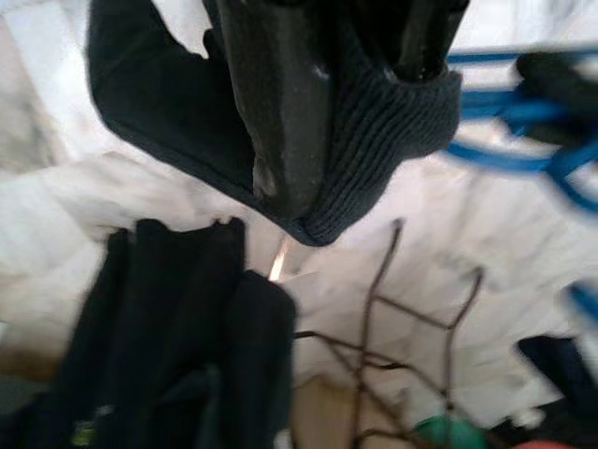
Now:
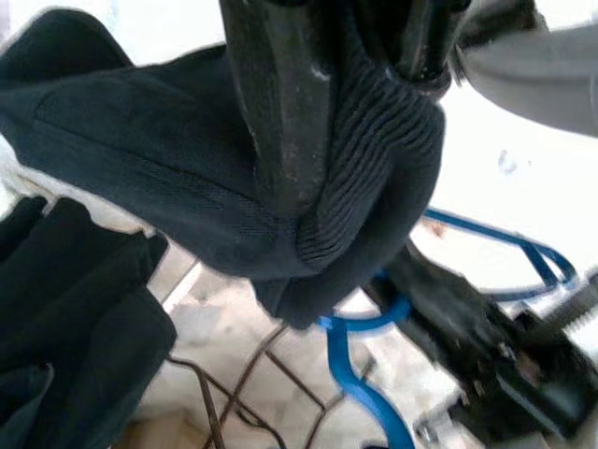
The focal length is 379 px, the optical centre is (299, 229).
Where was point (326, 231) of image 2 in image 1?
on the gripper
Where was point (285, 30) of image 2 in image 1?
on the gripper
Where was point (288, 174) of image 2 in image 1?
on the gripper
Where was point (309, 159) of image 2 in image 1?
on the gripper
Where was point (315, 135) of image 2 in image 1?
on the gripper
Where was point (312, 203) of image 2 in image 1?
on the gripper
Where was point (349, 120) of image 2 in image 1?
on the gripper
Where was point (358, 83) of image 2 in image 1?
on the gripper
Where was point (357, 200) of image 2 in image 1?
on the gripper
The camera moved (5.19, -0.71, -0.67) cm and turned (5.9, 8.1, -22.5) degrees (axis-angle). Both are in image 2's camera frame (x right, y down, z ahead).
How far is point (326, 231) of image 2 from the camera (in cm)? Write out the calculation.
Same point in image 1: it moves with the camera, so can't triangulate
Estimated depth ≈ 8.1 cm
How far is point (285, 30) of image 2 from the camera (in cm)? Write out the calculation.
Same point in image 1: it moves with the camera, so can't triangulate
Estimated depth ≈ 5.5 cm
